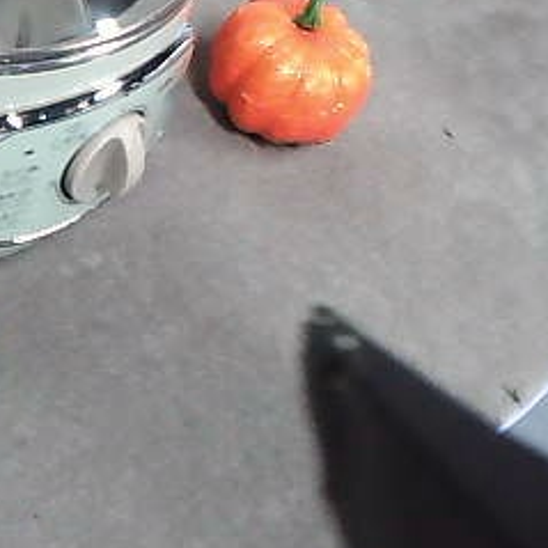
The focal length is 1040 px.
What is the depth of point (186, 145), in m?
0.52
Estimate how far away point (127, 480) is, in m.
0.39
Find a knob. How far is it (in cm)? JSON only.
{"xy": [106, 168], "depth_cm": 37.4}
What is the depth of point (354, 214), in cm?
52.4
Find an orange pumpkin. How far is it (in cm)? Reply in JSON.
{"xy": [290, 63], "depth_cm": 50.4}
